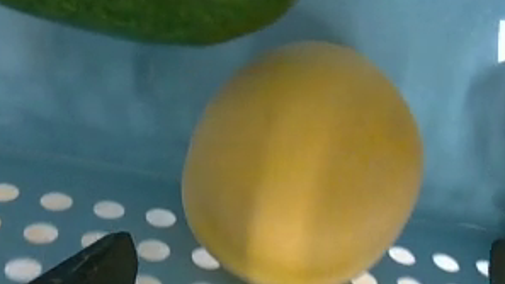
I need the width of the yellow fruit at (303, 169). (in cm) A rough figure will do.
6 cm

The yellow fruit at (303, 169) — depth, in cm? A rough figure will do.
15 cm

